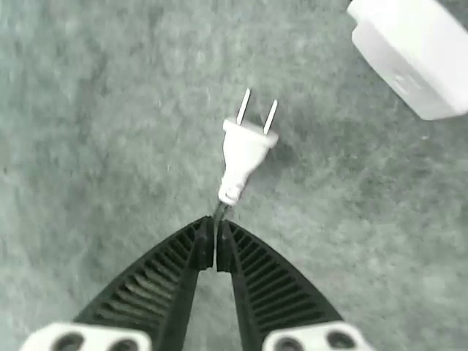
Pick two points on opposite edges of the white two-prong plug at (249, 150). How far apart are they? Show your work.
Real size ≈ 2.1 cm
Edges: (224, 134), (263, 160)
Size in the image = √((263 − 224)² + (160 − 134)²) = 47 px
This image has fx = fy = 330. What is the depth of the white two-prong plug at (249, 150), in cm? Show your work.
Depth = focal length × real size / size in the image = 330 × 2.1 / 47 = 14.7 cm
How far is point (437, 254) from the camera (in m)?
0.151
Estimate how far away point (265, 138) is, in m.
0.143
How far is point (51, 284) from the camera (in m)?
0.186
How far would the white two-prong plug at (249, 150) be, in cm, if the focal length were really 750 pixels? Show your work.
Depth = focal length × real size / size in the image = 750 × 2.1 / 47 = 33.5 cm
